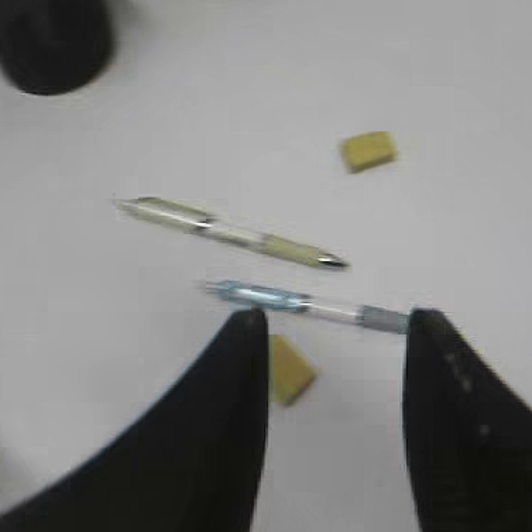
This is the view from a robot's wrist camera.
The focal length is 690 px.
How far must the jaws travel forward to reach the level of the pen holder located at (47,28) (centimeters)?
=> ~31.8 centimeters
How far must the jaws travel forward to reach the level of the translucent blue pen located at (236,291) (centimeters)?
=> ~25.0 centimeters
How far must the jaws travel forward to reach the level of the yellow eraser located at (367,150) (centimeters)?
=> ~31.6 centimeters
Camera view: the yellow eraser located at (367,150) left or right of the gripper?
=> right
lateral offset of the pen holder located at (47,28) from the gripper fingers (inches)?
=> 6.5 inches to the left
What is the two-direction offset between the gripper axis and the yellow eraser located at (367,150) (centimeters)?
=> 2.7 centimeters to the right / 7.2 centimeters down
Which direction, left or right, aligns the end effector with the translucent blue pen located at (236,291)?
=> left
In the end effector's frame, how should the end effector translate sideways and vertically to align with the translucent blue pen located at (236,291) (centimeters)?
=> 5.2 centimeters to the left / 13.5 centimeters down
